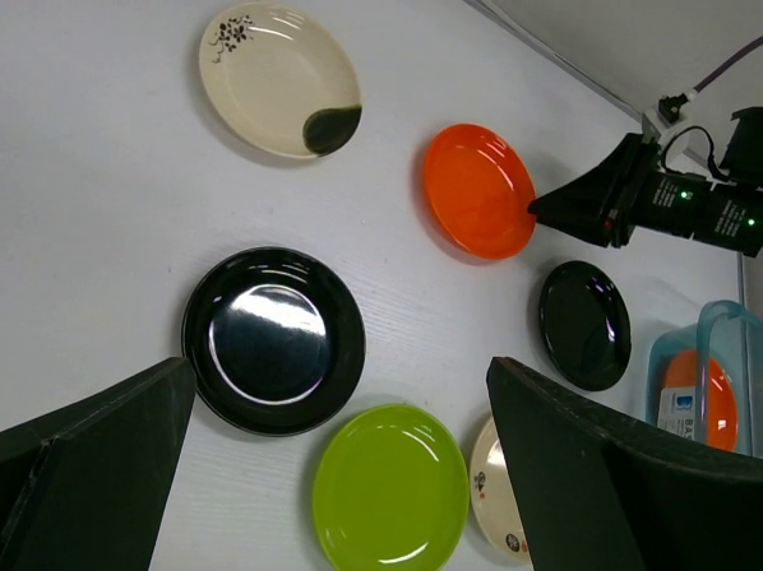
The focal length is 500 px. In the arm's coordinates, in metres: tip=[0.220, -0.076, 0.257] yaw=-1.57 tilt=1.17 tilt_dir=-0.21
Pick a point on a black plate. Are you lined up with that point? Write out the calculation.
Black plate: at (273, 337)
Spot straight below the gripper: (202, 405)
Error right in the picture ≈ 0.054 m
Error up in the picture ≈ 0.056 m
Picture right, in the arm's axes = (cos(yaw), sin(yaw)) = (cos(-1.57), sin(-1.57)) = (0.001, -1.000)
Picture up, in the arm's axes = (-sin(yaw), cos(yaw)) = (1.000, 0.001)
Move = error right · picture right + error up · picture up = 0.054 · (0.001, -1.000) + 0.056 · (1.000, 0.001) = (0.056, -0.054) m
Target = tip + move = (0.220, -0.076) + (0.056, -0.054) = (0.276, -0.130) m
Length of the move = √(0.056² + (-0.054)²) = 0.078 m
Lined up (within 0.02 m)? 0.078 ≥ 0.02, so no
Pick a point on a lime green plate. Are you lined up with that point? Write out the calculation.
Lime green plate: at (389, 496)
Spot straight below the gripper: (202, 405)
Error right in the picture ≈ 0.160 m
Error up in the picture ≈ -0.073 m
Picture right, in the arm's axes = (cos(yaw), sin(yaw)) = (cos(-1.57), sin(-1.57)) = (0.001, -1.000)
Picture up, in the arm's axes = (-sin(yaw), cos(yaw)) = (1.000, 0.001)
Move = error right · picture right + error up · picture up = 0.160 · (0.001, -1.000) + (-0.073) · (1.000, 0.001) = (-0.073, -0.160) m
Target = tip + move = (0.220, -0.076) + (-0.073, -0.160) = (0.147, -0.236) m
Length of the move = √((-0.073)² + (-0.160)²) = 0.176 m
Lined up (within 0.02 m)? 0.176 ≥ 0.02, so no
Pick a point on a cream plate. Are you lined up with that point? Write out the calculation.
Cream plate: at (280, 79)
Spot straight below the gripper: (202, 405)
Error right in the picture ≈ 0.050 m
Error up in the picture ≈ 0.290 m
Picture right, in the arm's axes = (cos(yaw), sin(yaw)) = (cos(-1.57), sin(-1.57)) = (0.001, -1.000)
Picture up, in the arm's axes = (-sin(yaw), cos(yaw)) = (1.000, 0.001)
Move = error right · picture right + error up · picture up = 0.050 · (0.001, -1.000) + 0.290 · (1.000, 0.001) = (0.290, -0.050) m
Target = tip + move = (0.220, -0.076) + (0.290, -0.050) = (0.510, -0.126) m
Length of the move = √(0.290² + (-0.050)²) = 0.294 m
Lined up (within 0.02 m)? 0.294 ≥ 0.02, so no
